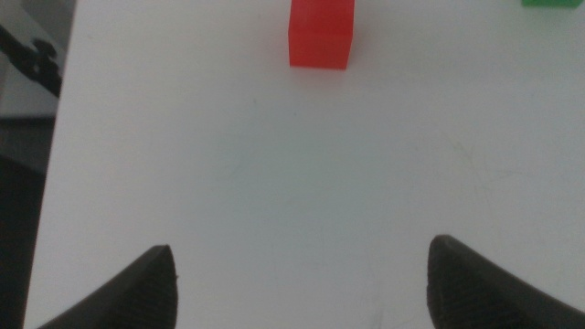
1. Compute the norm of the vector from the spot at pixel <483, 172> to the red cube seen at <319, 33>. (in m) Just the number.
0.172
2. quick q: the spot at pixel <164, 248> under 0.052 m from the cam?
no
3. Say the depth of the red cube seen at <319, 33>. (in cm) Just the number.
32.4
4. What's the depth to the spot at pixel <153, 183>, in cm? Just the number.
33.9
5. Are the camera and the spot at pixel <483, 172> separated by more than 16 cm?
yes
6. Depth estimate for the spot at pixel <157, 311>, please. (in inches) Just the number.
4.0
